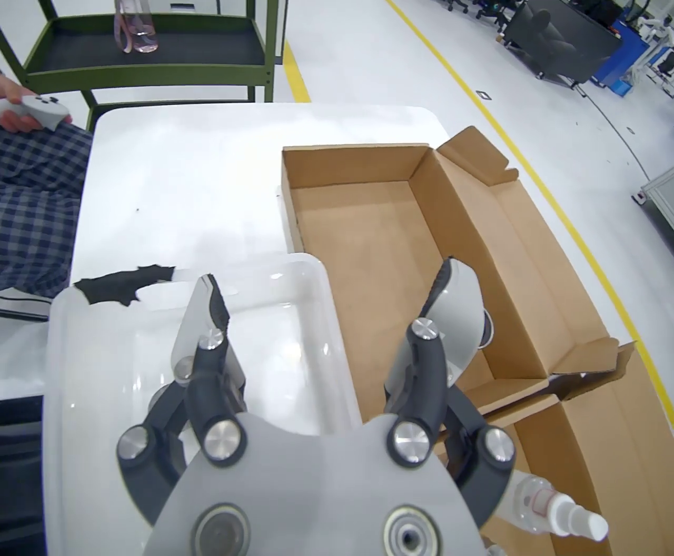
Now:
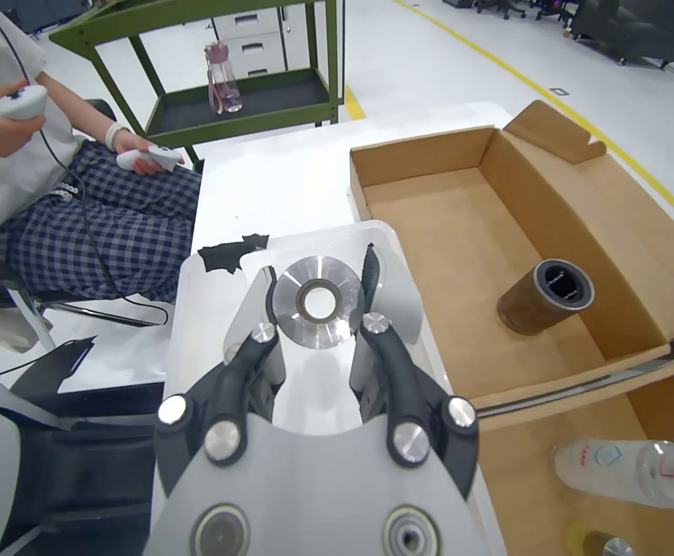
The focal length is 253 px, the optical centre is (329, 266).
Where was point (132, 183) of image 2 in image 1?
[1, 143]
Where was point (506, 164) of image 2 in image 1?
[433, 186]
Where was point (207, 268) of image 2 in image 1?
[91, 301]
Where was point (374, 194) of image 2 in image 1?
[305, 198]
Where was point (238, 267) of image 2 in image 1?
[134, 299]
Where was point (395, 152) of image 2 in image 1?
[331, 158]
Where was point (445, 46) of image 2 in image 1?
[392, 24]
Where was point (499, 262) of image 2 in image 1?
[417, 283]
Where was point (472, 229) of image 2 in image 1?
[397, 247]
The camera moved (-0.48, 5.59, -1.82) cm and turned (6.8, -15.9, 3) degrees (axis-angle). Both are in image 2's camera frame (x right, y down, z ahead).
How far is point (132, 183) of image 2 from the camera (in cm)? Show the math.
Same point in image 1: (1, 143)
Lens distortion: too large to triangulate
Depth: about 53.0 cm
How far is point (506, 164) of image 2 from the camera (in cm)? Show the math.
Same point in image 1: (433, 186)
Lens distortion: too large to triangulate
Depth: about 33.6 cm
